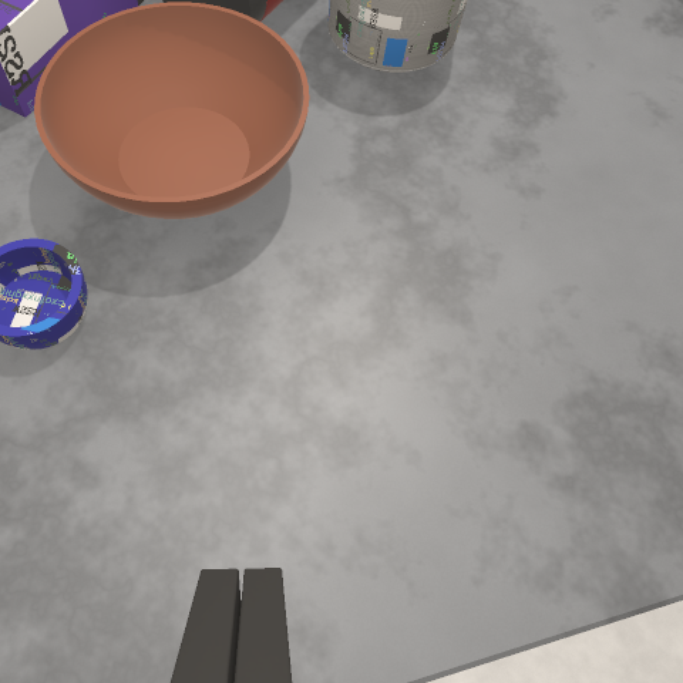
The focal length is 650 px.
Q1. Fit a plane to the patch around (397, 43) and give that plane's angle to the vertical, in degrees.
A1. About 0 degrees.

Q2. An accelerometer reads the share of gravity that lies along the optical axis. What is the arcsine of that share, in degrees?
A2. About 63 degrees.

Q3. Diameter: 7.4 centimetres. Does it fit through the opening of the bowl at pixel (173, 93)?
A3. Yes.

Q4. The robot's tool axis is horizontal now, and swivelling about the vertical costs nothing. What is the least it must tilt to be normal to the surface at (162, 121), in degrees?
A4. About 90 degrees.

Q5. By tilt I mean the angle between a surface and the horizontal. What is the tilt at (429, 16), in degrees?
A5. About 90 degrees.

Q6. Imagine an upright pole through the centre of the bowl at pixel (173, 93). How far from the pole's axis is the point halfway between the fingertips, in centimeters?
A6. About 22.2 centimetres.

